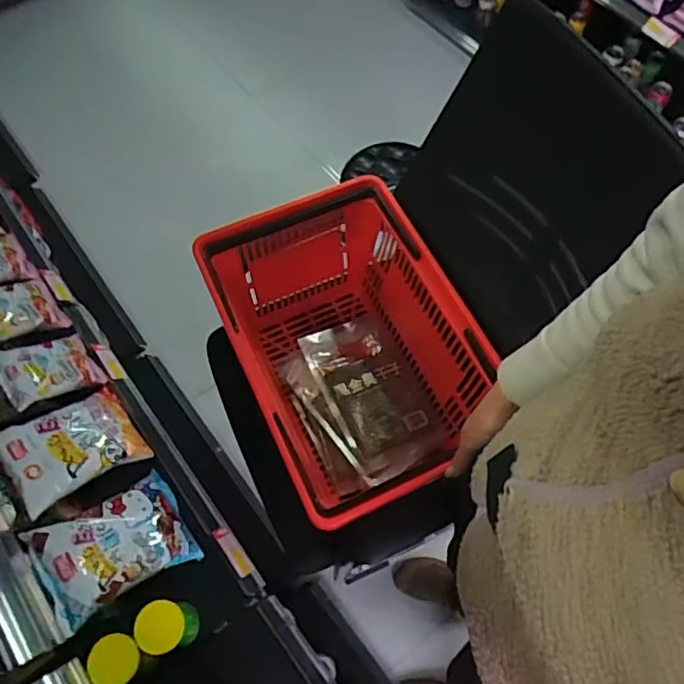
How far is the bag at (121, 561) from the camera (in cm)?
91.8
